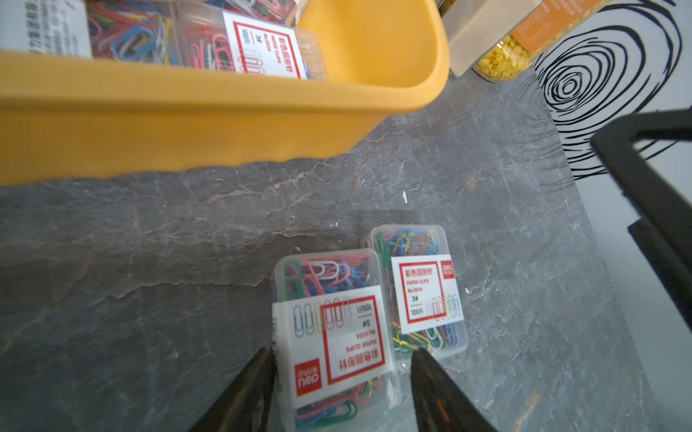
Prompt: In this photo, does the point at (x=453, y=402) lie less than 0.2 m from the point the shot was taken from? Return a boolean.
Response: True

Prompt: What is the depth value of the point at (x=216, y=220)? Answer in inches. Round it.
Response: 5 in.

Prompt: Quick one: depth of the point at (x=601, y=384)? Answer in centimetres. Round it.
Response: 24 cm.

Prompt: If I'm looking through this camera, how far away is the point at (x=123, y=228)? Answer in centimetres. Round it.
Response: 10 cm.

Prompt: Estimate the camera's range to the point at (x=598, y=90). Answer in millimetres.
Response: 375 mm.

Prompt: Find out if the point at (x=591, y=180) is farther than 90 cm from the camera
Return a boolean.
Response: False

